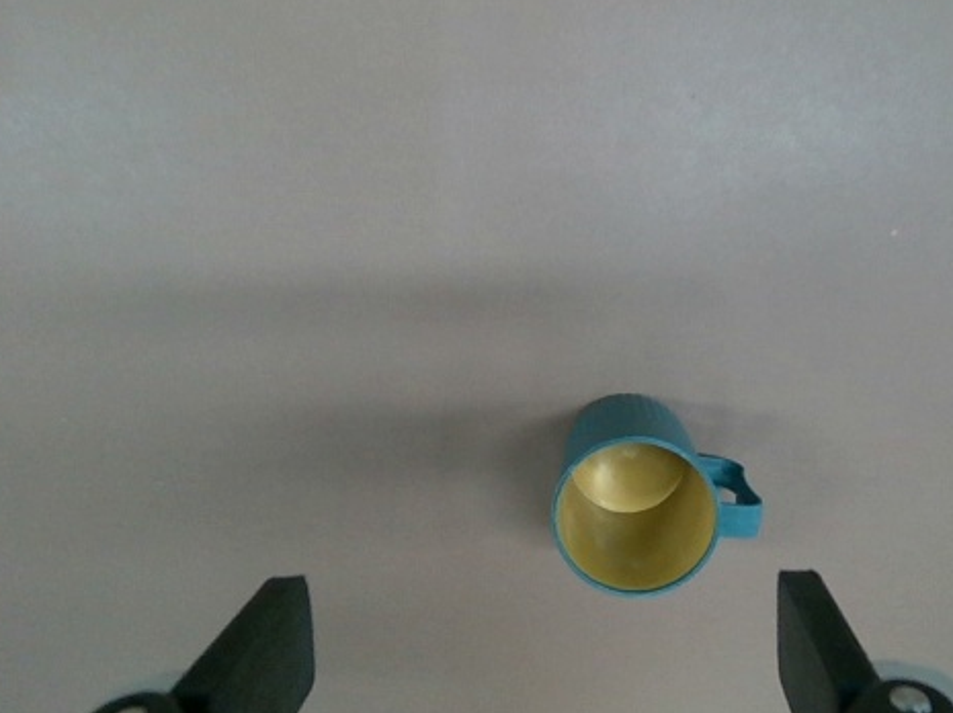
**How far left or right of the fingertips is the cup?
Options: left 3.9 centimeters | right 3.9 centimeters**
right 3.9 centimeters

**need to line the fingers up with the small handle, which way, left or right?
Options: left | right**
right

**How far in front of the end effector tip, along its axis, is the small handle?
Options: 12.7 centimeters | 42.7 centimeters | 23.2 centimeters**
23.2 centimeters

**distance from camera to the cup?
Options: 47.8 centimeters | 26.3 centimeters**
47.8 centimeters

